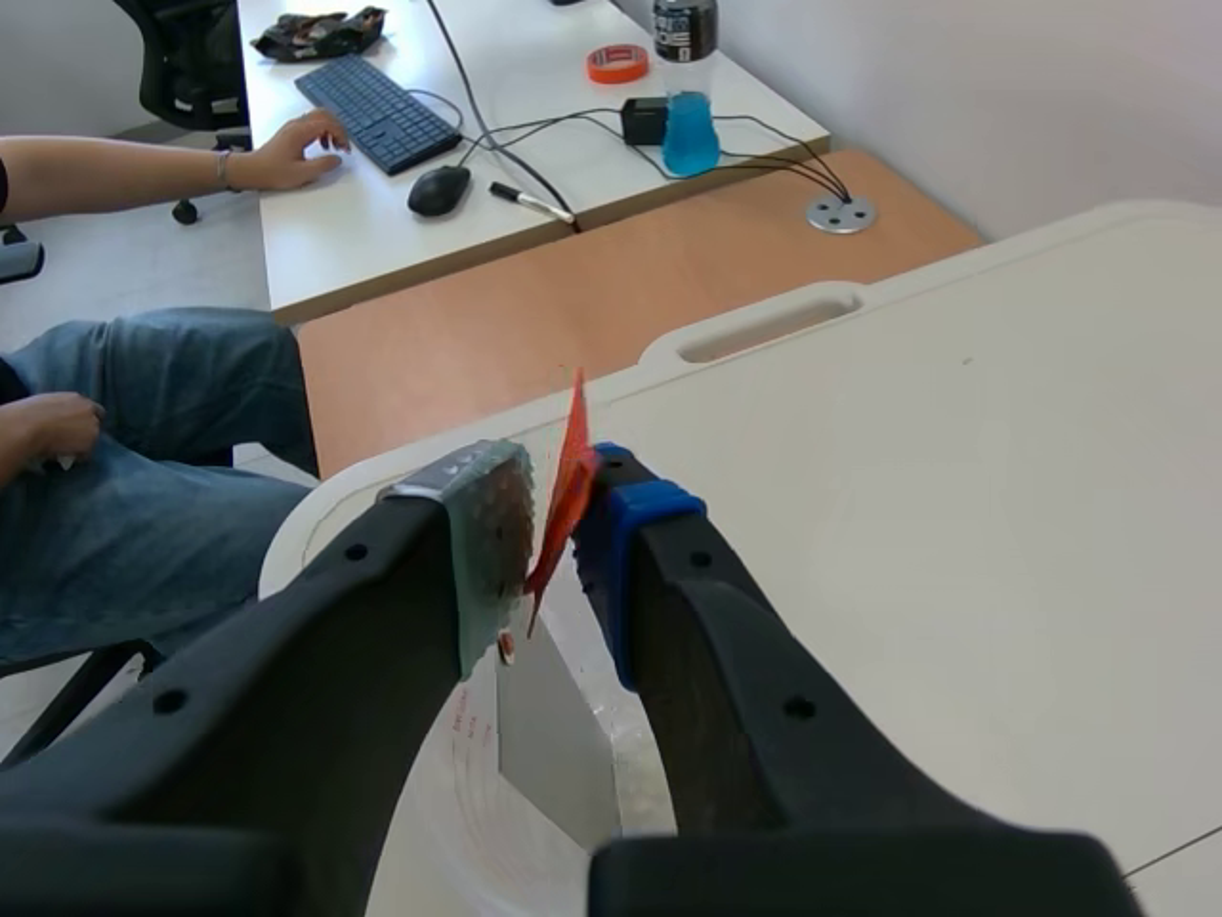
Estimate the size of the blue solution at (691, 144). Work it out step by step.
Physical span ~ 9.0 cm
Edge pixels: (691, 92), (691, 174)
Span in the image = 174 - 92 = 82 px
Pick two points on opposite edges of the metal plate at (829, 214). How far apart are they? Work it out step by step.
Physical span ~ 7.1 cm
Edge pixels: (808, 214), (875, 214)
Span in the image = 875 - 808 = 67 px
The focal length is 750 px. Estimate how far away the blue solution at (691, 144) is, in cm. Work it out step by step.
Distance from the camera = focal length * physical span / span in the image = 750 * 9.0 / 82 = 82.3 cm
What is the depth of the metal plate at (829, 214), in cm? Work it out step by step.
Distance from the camera = focal length * physical span / span in the image = 750 * 7.1 / 67 = 79.5 cm
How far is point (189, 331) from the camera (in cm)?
107.8
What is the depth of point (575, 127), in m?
1.001
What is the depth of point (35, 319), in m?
2.206
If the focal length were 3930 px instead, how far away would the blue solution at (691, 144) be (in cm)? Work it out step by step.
Distance from the camera = focal length * physical span / span in the image = 3930 * 9.0 / 82 = 431.3 cm
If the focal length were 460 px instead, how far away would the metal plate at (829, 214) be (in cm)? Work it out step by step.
Distance from the camera = focal length * physical span / span in the image = 460 * 7.1 / 67 = 48.7 cm
